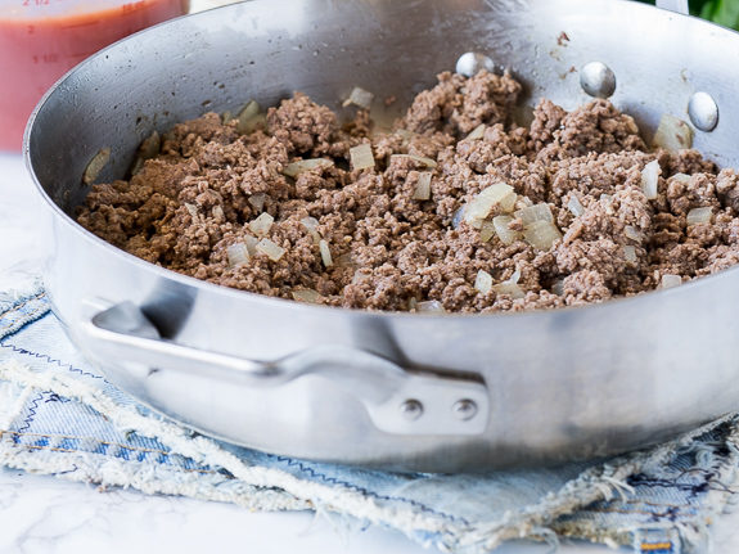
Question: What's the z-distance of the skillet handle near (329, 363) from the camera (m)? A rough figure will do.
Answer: 0.58 m

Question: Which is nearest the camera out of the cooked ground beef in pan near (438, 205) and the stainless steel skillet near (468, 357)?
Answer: The stainless steel skillet

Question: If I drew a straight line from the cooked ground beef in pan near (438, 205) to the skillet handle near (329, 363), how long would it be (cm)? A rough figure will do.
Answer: 19 cm

